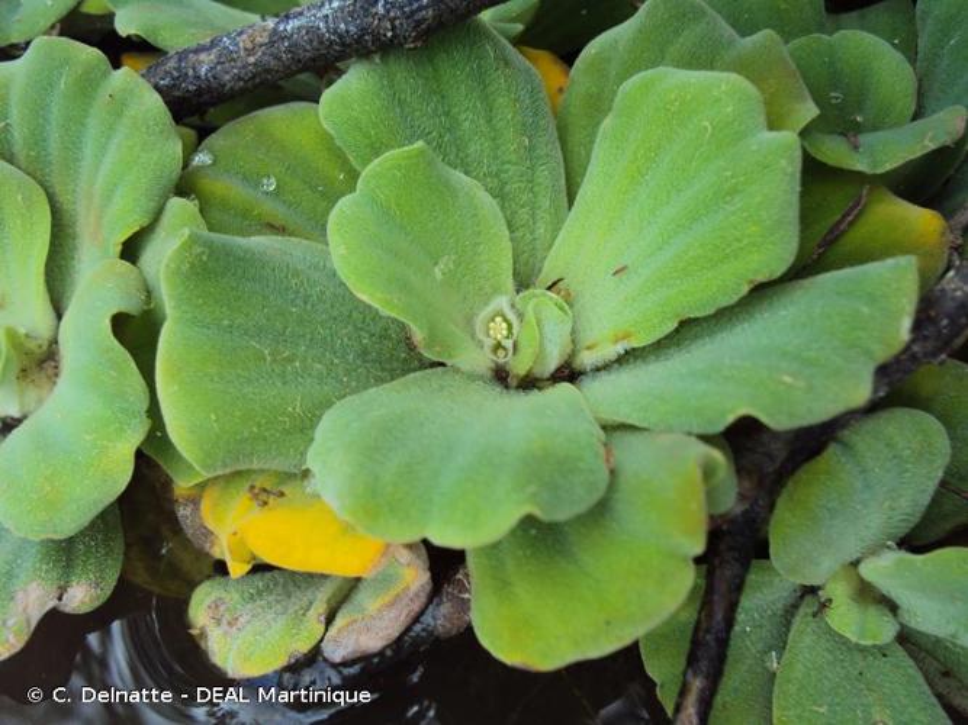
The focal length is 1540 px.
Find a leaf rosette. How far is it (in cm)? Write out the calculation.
Location: (528, 319)
Opposite edges: (163, 395), (912, 261)
Apparent size = sqrt((912 - 163)**2 + (395 - 261)**2) = 761 px
Physical size ~ 13.6 cm
Depth = focal length * physical size / apparent size = 1540 * 13.6 / 761 = 27.5 cm
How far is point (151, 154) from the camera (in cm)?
30.9
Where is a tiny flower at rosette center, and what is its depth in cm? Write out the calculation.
Location: (498, 329)
Opposite edges: (498, 361), (499, 297)
Apparent size = sqrt((499 - 498)**2 + (361 - 297)**2) = 64 px
Physical size ~ 1.2 cm
Depth = focal length * physical size / apparent size = 1540 * 1.2 / 64 = 28.9 cm
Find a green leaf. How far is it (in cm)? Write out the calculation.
Location: (765, 355)
Opposite edges: (594, 411), (913, 306)
Apparent size = sqrt((913 - 594)**2 + (411 - 306)**2) = 336 px
Physical size ~ 5.5 cm
Depth = focal length * physical size / apparent size = 1540 * 5.5 / 336 = 25.2 cm
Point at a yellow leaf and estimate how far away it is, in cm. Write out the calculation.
Location: (283, 527)
Opposite edges: (202, 499), (379, 560)
Apparent size = sqrt((379 - 202)**2 + (560 - 499)**2) = 187 px
Physical size ~ 3.5 cm
Depth = focal length * physical size / apparent size = 1540 * 3.5 / 187 = 28.8 cm
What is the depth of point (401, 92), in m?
0.30
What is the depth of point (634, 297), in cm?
27.9
